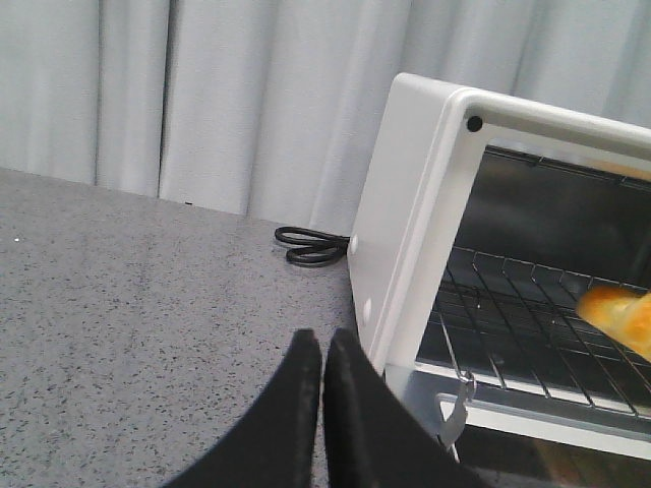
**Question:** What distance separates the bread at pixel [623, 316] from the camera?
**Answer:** 309 millimeters

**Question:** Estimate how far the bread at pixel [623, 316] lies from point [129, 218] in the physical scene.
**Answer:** 450 millimeters

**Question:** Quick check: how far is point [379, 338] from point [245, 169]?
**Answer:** 362 millimeters

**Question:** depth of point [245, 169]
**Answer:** 604 millimeters

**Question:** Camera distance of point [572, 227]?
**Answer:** 495 millimeters

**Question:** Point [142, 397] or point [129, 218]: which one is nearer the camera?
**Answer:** Point [142, 397]

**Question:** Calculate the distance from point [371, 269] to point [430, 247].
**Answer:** 80 millimeters

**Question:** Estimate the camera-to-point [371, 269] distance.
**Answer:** 348 millimeters

